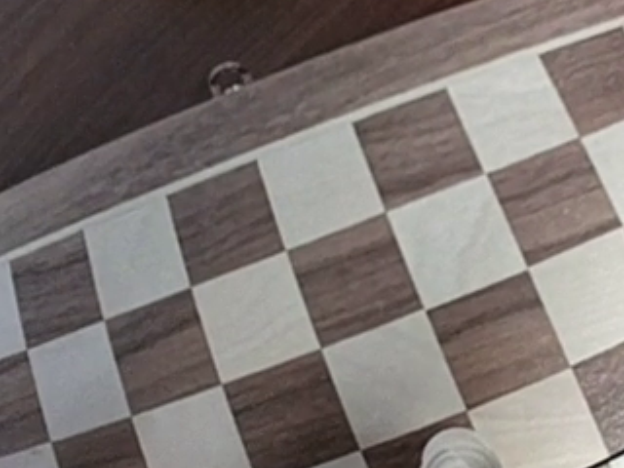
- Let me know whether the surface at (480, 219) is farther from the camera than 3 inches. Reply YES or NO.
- YES
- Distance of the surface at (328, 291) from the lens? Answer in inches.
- 7.2 inches
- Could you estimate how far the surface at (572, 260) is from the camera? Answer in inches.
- 6.7 inches
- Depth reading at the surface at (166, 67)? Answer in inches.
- 9.5 inches
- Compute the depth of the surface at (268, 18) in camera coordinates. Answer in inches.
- 9.3 inches
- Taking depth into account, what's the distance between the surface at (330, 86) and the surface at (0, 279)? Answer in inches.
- 5.0 inches
